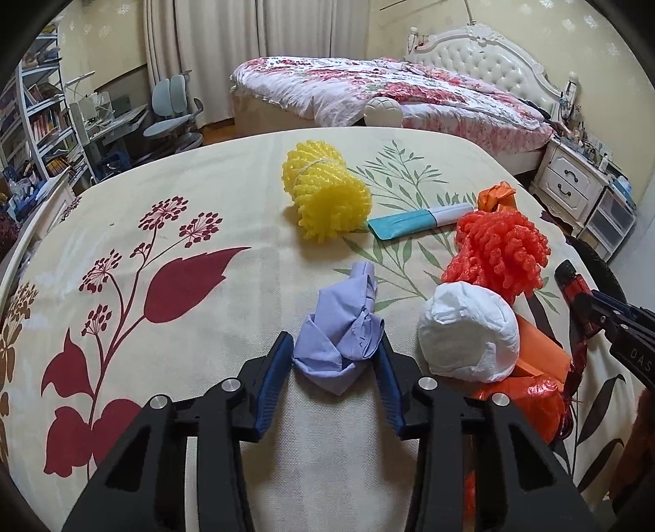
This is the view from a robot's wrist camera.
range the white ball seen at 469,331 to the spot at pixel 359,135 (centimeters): 30.1
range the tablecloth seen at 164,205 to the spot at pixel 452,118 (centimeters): 79.5
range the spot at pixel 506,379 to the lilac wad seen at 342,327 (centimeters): 7.9
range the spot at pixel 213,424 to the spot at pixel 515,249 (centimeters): 12.7
